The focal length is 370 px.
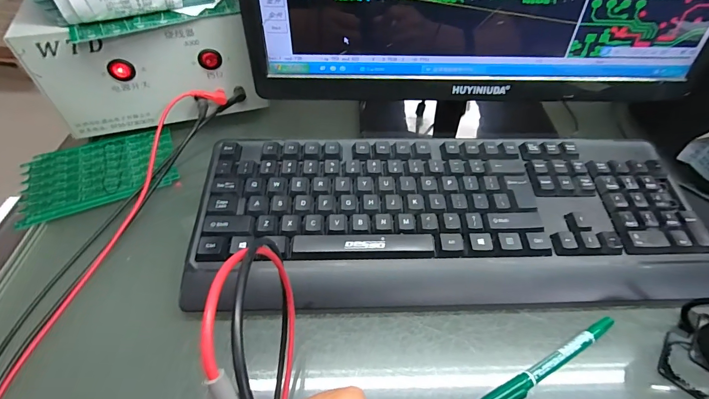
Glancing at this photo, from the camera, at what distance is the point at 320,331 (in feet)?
0.923

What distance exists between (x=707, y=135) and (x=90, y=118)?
24.57 inches

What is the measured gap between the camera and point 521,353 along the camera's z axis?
0.272 meters

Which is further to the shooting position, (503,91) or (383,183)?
(503,91)

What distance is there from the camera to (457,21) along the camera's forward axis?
0.589 meters

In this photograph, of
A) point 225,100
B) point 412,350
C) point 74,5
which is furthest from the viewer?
point 225,100

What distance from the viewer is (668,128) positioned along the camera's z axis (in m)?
0.393

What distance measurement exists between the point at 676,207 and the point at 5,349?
1.802 feet

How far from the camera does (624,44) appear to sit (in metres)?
0.332

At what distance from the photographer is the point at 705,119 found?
0.354 m

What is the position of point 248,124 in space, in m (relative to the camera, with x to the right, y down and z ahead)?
(-0.130, -0.093, 0.452)

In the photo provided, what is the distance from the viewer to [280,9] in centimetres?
31.2

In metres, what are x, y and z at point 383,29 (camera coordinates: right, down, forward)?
(0.050, -0.289, 0.616)

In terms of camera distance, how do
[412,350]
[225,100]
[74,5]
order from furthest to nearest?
[225,100]
[74,5]
[412,350]

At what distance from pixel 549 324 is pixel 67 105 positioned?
0.481m

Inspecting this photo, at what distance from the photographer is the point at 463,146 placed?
353mm

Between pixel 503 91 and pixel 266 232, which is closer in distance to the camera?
pixel 266 232

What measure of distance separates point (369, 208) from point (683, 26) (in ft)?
1.091

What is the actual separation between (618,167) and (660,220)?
0.193ft

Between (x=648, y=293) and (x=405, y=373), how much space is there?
0.212 metres

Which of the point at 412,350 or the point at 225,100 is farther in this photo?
the point at 225,100

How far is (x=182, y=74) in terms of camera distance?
376mm

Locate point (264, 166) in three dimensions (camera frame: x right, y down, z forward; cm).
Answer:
(-8.1, -3.0, 33.4)
